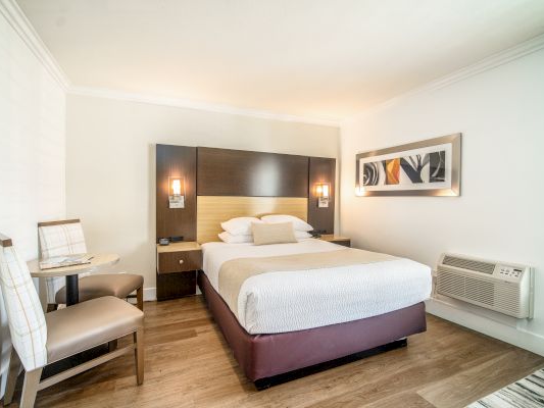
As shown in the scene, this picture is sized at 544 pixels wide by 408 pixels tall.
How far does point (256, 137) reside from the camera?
13.1ft

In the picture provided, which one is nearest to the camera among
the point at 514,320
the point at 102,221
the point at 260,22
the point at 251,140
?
the point at 260,22

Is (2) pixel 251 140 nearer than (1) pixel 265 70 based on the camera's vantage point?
No

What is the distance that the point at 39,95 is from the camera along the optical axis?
93.4 inches

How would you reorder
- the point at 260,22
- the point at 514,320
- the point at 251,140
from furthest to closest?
the point at 251,140 → the point at 514,320 → the point at 260,22

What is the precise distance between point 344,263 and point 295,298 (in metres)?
0.67

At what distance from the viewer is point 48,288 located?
91.4 inches

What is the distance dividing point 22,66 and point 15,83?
21 cm

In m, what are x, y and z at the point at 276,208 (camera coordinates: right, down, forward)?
(0.06, 0.07, 4.02)

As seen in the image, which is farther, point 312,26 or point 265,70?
point 265,70

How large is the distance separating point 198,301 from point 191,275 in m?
0.35

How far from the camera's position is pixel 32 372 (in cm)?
137

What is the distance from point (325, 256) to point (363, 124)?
249cm

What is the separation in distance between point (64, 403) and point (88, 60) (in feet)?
9.51

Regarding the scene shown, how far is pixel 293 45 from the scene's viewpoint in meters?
2.30

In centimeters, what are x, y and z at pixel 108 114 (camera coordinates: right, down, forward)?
(-206, -112, 320)

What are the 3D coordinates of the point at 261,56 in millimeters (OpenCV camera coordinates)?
(-101, -1424, 2487)

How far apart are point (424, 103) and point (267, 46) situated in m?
2.08

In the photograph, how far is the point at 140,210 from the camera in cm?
335

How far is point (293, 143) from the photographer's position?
424 cm

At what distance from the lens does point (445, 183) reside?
2918mm

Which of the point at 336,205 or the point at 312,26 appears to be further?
the point at 336,205

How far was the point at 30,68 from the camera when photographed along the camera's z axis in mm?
2190
